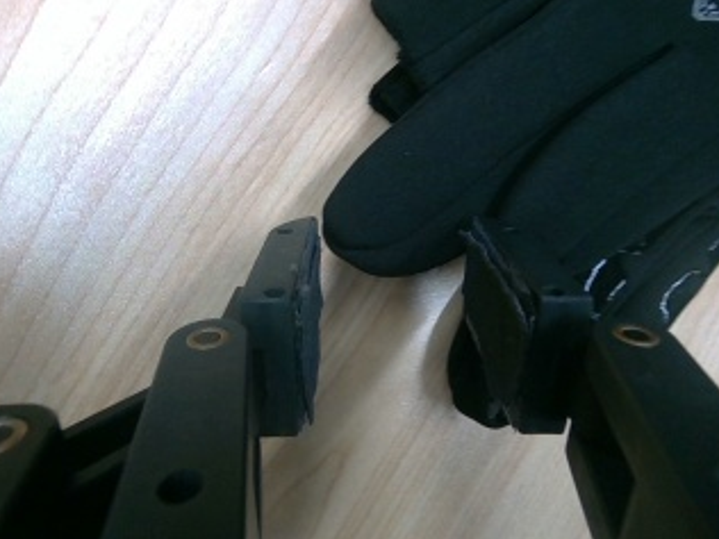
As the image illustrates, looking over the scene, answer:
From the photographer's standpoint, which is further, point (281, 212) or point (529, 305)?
point (281, 212)

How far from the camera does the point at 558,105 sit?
11.6cm

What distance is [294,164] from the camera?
0.12 m

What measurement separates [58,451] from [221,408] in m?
0.02

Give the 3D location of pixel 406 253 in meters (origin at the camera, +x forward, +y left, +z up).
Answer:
(0.117, -0.011, 0.004)

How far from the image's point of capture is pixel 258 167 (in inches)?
4.78

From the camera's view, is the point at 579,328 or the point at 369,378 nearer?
the point at 579,328

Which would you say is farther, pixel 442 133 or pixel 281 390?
pixel 442 133

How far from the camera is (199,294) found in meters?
0.12

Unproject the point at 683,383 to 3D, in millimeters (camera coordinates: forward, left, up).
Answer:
(64, -42, -15)

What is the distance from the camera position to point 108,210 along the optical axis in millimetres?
115

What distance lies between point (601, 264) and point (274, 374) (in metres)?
0.07

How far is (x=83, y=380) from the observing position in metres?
0.11

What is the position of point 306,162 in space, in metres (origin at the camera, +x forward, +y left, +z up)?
(0.123, 0.013, 0.027)

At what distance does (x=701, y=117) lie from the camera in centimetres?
11.3

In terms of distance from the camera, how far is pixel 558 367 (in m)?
0.08

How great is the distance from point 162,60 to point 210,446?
100 millimetres

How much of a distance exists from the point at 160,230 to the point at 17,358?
42mm

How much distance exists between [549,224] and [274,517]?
9.2cm

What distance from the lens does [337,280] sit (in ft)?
0.40

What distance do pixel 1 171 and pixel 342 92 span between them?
0.268ft
